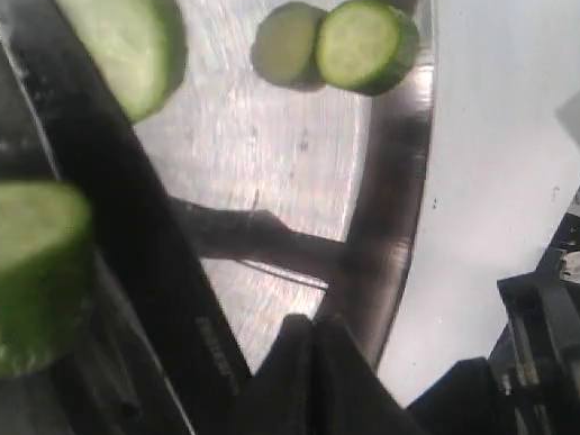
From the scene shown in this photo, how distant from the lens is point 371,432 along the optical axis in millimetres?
74

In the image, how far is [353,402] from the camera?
0.267ft

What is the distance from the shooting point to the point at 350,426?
75mm

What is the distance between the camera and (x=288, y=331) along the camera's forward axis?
10.7 centimetres

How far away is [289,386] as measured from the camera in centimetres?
8.7

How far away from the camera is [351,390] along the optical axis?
0.279 feet
